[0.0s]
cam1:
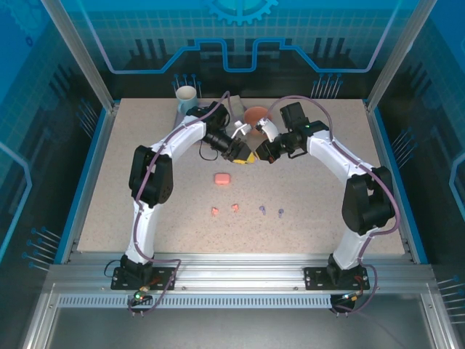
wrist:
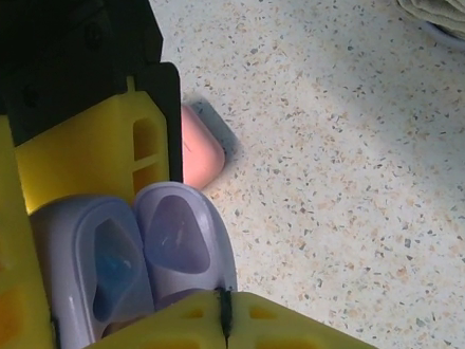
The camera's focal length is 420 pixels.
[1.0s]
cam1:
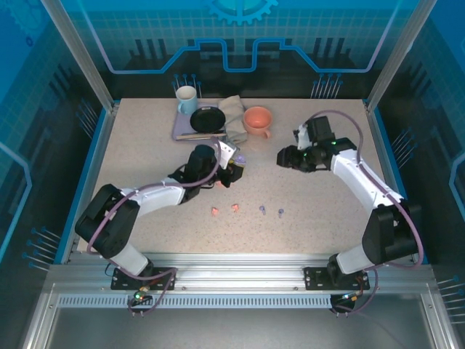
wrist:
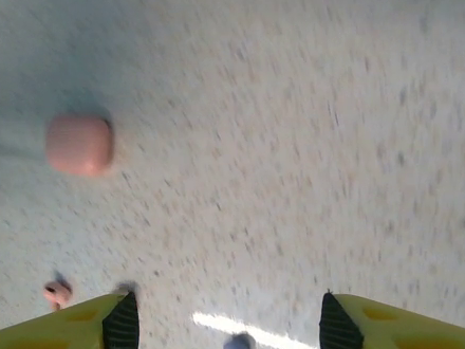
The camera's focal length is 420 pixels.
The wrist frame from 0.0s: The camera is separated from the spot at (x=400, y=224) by 227 mm.
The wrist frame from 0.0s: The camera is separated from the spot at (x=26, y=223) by 71 mm.
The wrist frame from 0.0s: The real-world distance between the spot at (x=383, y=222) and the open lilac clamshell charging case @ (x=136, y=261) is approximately 172 mm.
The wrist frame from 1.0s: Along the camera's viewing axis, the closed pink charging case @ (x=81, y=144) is 297 mm out.
